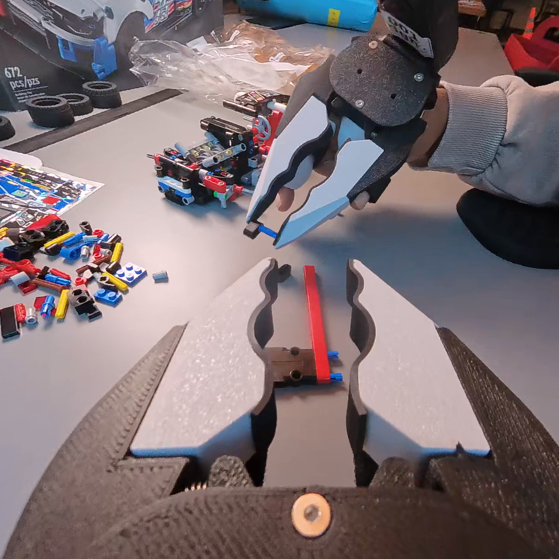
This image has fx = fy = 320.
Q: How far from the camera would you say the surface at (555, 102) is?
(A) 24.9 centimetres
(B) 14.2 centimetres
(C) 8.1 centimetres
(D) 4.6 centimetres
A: A
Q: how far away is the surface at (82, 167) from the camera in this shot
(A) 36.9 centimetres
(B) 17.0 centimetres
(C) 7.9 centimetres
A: A
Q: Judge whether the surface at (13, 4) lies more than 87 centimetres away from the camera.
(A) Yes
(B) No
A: B
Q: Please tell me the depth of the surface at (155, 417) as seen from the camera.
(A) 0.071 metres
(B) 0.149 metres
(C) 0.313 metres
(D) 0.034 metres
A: A
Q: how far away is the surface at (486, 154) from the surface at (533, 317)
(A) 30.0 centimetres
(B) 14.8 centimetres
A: B
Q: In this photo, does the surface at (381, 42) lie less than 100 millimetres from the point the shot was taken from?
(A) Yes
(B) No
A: B
